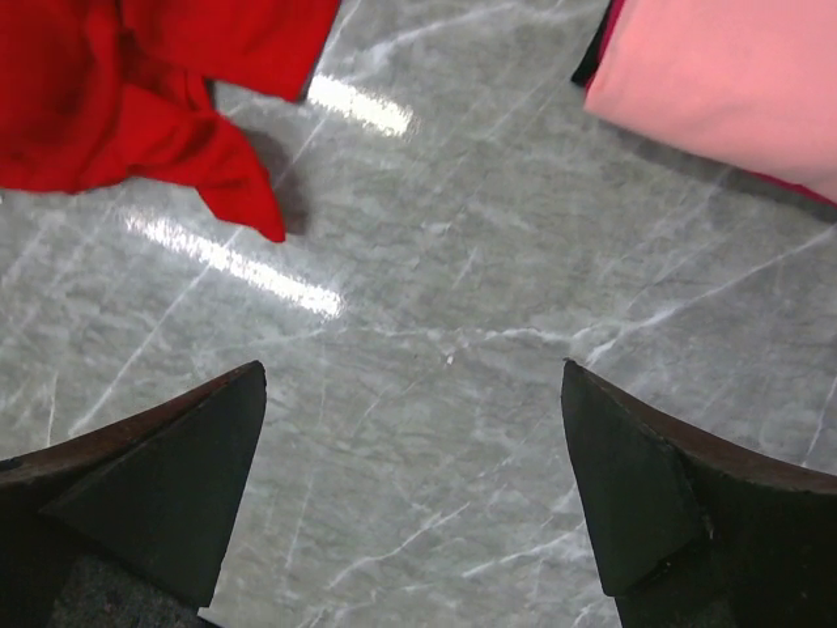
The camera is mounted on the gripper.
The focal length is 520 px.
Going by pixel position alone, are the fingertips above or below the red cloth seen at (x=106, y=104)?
The fingertips appear below the red cloth seen at (x=106, y=104) in the image.
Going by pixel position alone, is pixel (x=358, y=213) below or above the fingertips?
In the photo, pixel (x=358, y=213) is above the fingertips.
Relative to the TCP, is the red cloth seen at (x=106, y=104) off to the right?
nope
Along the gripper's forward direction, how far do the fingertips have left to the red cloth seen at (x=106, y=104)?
20.3 cm along the approach axis.
